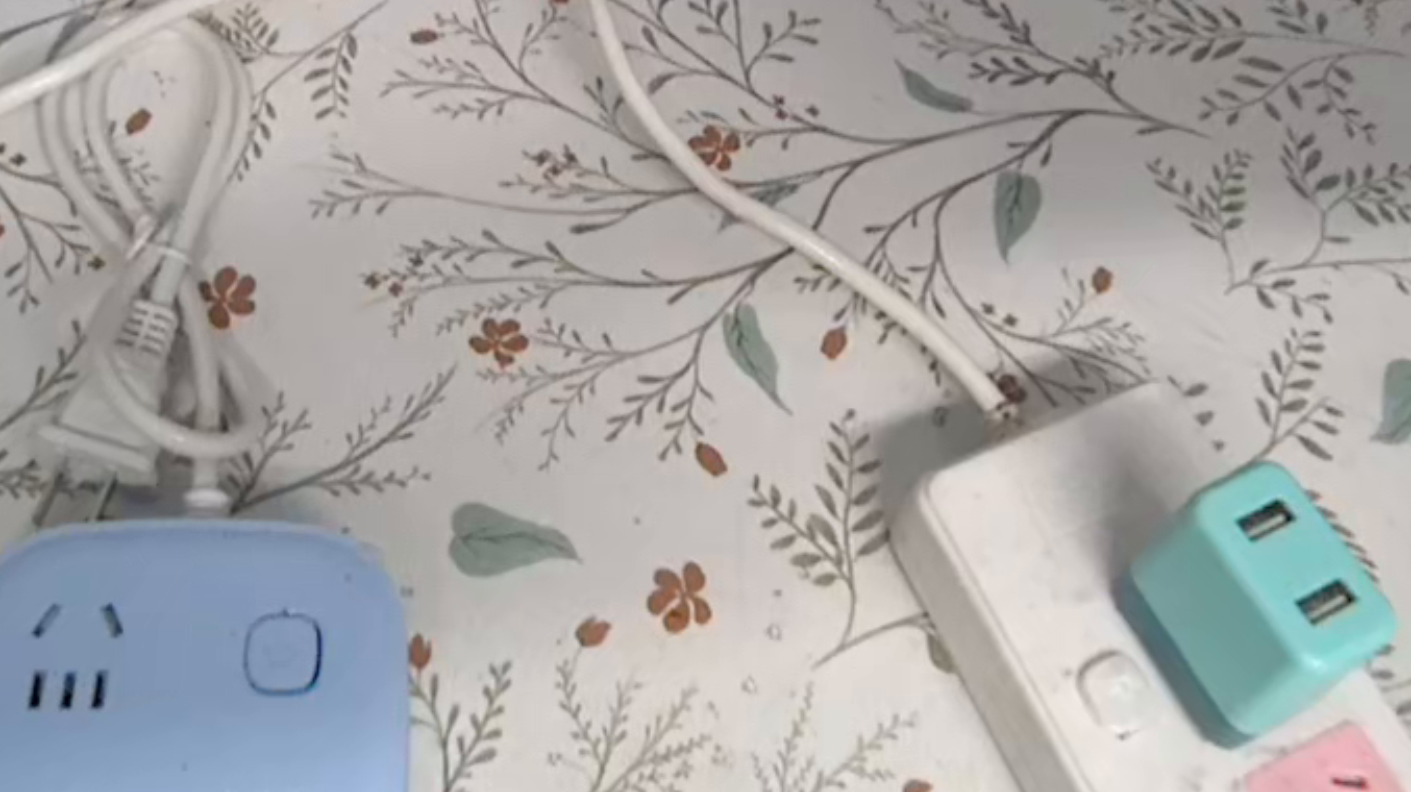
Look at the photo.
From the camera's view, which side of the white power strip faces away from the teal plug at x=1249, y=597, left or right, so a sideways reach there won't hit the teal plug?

left

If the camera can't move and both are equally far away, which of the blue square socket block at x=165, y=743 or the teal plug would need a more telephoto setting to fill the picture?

the teal plug

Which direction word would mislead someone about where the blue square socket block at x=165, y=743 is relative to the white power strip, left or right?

right

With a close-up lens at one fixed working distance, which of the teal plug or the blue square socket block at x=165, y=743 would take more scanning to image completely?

the blue square socket block

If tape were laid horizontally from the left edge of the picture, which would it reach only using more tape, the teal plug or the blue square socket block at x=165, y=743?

the teal plug

